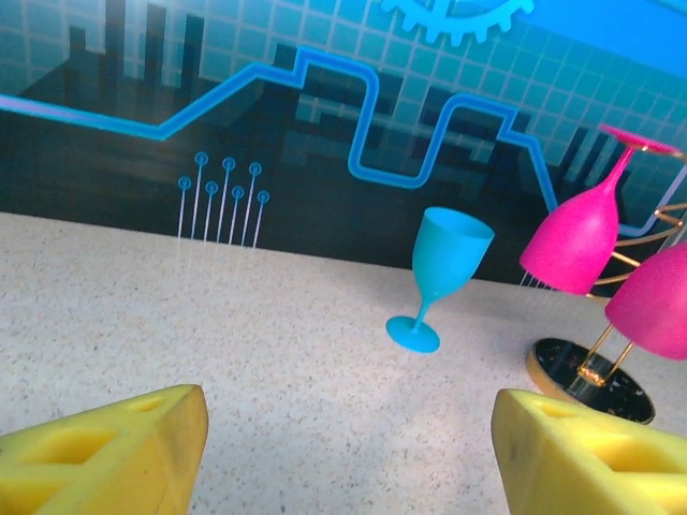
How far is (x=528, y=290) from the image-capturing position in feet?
2.581

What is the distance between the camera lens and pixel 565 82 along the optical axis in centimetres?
61.4

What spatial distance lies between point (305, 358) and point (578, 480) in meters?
0.417

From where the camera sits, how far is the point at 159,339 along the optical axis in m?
0.430

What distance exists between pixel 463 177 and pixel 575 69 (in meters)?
0.220

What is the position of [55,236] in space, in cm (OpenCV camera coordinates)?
(-37.6, -2.7, 53.9)

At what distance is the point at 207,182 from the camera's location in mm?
591

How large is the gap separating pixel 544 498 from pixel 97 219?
0.649 meters

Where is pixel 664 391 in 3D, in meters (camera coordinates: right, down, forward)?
(0.465, 0.194, 0.598)

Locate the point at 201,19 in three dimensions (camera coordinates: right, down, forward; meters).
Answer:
(-0.170, -0.283, 0.495)

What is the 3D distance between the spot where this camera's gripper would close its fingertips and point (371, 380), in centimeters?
38.3

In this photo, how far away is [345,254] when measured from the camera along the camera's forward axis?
691mm

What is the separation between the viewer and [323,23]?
20.45 inches

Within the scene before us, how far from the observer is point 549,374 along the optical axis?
52.3cm

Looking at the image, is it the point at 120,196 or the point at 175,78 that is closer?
the point at 175,78

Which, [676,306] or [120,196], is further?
[120,196]

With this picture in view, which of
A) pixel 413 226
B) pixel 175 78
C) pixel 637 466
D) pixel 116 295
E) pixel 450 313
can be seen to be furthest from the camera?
pixel 413 226

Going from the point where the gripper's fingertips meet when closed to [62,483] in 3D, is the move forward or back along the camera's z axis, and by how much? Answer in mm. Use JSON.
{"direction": "back", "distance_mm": 35}

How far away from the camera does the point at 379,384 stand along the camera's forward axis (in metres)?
0.458

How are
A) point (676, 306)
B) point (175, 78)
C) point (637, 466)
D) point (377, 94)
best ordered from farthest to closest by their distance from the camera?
point (377, 94) → point (175, 78) → point (676, 306) → point (637, 466)

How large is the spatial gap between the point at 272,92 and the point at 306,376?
1.193ft

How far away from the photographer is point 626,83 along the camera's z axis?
0.632 metres

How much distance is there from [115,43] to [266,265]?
334 millimetres

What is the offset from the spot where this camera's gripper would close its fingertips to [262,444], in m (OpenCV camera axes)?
(-0.071, 0.127, 0.263)

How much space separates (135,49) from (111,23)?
3.5cm

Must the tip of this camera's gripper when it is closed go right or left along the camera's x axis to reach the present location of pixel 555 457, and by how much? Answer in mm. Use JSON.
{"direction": "right", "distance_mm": 33}
